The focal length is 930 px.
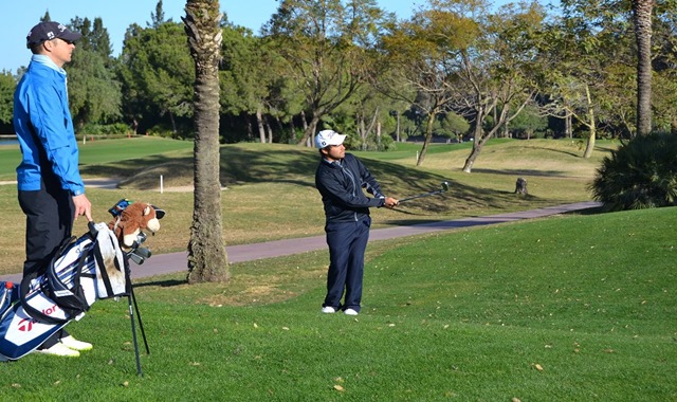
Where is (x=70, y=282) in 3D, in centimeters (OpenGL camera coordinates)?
(-164, -50, -568)

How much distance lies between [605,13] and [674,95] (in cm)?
971

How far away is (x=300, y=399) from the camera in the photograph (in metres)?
5.53

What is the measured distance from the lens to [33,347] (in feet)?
19.2

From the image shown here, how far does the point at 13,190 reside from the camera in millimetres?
30562

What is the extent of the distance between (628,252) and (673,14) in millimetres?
24346

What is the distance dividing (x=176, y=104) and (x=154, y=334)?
236 ft

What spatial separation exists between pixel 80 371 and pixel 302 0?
46486mm

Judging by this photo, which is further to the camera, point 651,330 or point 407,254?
point 407,254

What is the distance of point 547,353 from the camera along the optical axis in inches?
270

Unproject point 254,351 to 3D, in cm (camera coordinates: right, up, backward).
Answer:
(-59, -105, -648)

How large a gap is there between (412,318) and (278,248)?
503 inches

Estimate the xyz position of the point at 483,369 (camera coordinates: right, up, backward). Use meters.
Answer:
(0.99, -1.14, -6.29)

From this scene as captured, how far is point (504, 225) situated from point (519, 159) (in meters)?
47.3

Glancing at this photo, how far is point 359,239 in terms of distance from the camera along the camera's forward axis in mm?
9523

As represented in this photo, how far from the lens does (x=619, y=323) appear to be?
10.6 m

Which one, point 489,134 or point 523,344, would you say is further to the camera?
point 489,134

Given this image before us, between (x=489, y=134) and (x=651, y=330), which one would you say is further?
(x=489, y=134)

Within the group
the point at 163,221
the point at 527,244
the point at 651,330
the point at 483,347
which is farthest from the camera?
the point at 163,221

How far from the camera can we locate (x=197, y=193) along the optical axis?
14.8 metres

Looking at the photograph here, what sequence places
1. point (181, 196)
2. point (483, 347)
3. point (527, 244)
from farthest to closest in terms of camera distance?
point (181, 196) > point (527, 244) > point (483, 347)

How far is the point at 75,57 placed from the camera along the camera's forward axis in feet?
251

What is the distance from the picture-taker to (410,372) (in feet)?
20.1
